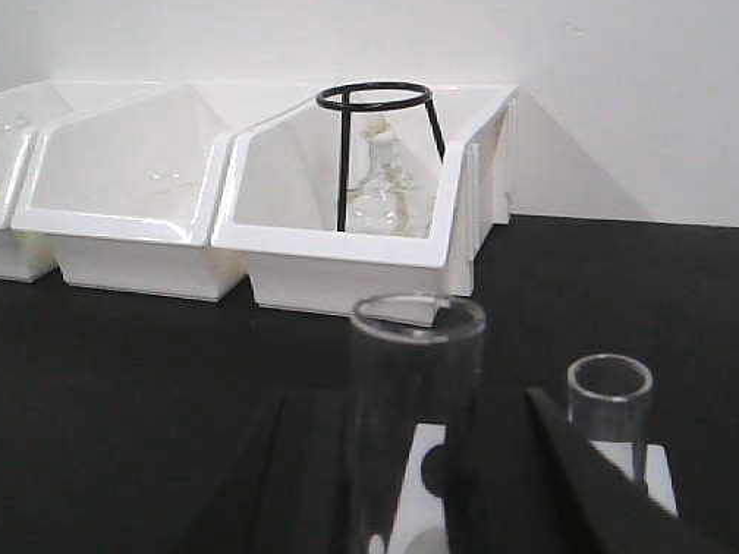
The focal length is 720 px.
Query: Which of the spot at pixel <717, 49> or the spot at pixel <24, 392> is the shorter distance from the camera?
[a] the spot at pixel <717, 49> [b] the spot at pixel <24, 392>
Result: [b] the spot at pixel <24, 392>
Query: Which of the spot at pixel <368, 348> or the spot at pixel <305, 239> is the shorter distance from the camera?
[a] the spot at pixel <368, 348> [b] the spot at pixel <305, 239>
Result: [a] the spot at pixel <368, 348>
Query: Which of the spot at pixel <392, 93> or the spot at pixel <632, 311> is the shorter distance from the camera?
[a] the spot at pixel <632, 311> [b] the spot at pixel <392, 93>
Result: [a] the spot at pixel <632, 311>
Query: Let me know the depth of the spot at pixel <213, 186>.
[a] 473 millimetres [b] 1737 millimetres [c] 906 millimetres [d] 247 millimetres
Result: [a] 473 millimetres
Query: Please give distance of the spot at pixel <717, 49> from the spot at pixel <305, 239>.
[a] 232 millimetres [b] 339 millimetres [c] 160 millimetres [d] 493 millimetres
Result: [b] 339 millimetres
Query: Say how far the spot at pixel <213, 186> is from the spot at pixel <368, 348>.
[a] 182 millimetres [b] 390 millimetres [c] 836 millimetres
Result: [b] 390 millimetres
